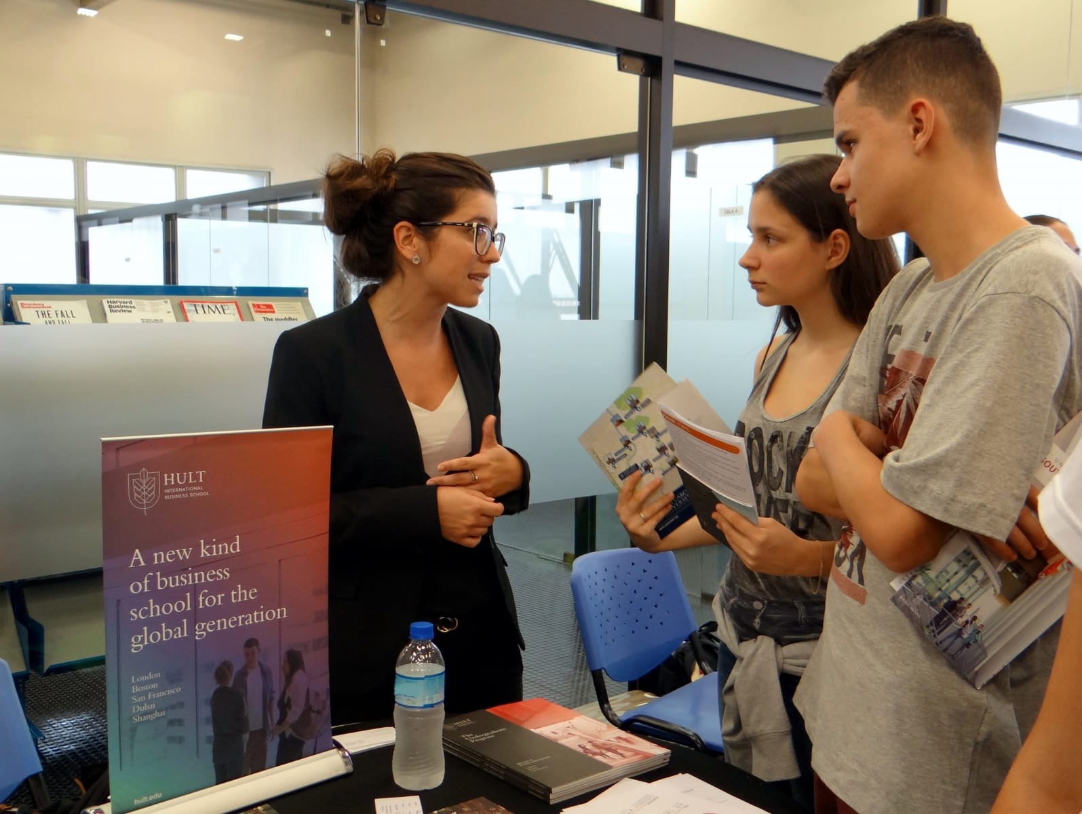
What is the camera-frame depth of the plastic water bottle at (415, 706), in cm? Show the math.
Edge pixels: (418, 621), (416, 791)
Physical size across the view ≈ 24.6 cm
Size in the image = √((418 − 416)² + (791 − 621)²) = 170 px
Focal length ≈ 900 px
Depth = focal length × physical size / size in the image = 900 × 24.6 / 170 = 130.2 cm
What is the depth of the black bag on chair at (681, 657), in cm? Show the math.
Edge pixels: (630, 689), (716, 622)
Physical size across the view ≈ 38.4 cm
Size in the image = √((716 − 630)² + (689 − 622)²) = 109 px
Depth = focal length × physical size / size in the image = 900 × 38.4 / 109 = 317.1 cm
